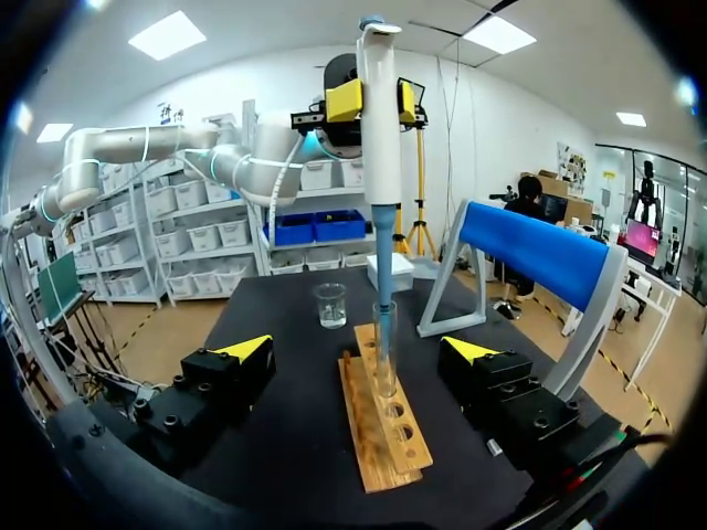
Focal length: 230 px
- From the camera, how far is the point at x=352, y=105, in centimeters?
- About 12.1 centimeters
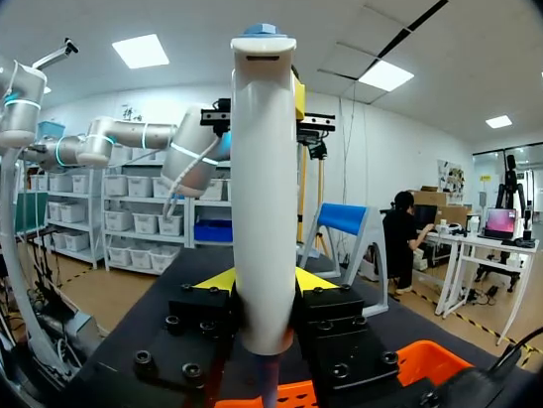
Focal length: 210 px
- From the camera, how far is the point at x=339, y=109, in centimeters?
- About 288.3 centimeters
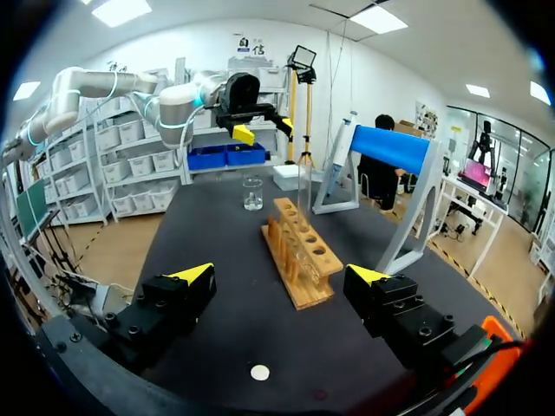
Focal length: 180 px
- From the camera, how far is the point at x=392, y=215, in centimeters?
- About 204.3 centimeters
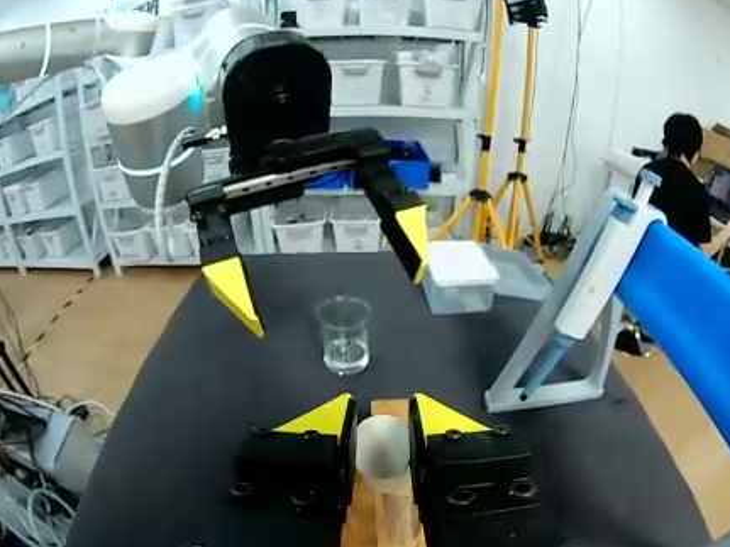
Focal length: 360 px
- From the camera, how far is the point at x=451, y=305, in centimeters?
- About 54.3 centimeters
